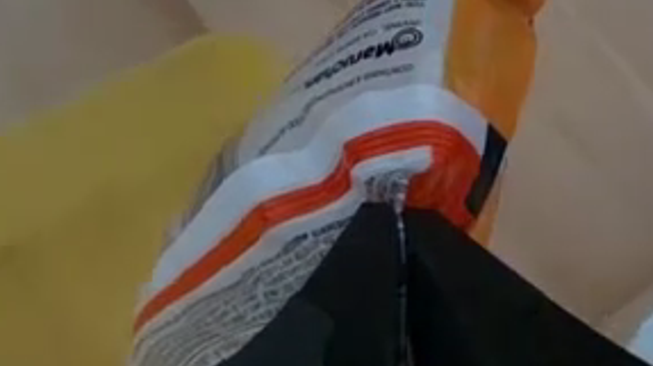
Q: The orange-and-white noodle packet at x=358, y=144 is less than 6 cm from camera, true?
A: No
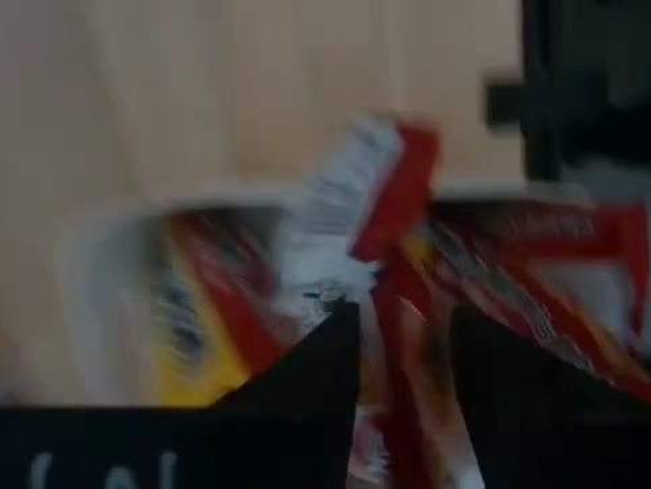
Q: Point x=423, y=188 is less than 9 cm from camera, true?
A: No
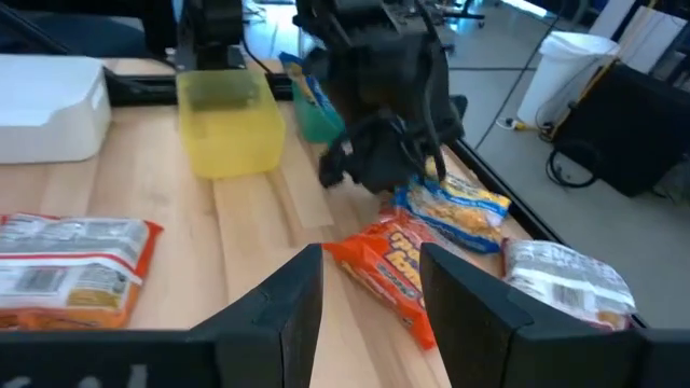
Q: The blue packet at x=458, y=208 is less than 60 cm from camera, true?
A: Yes
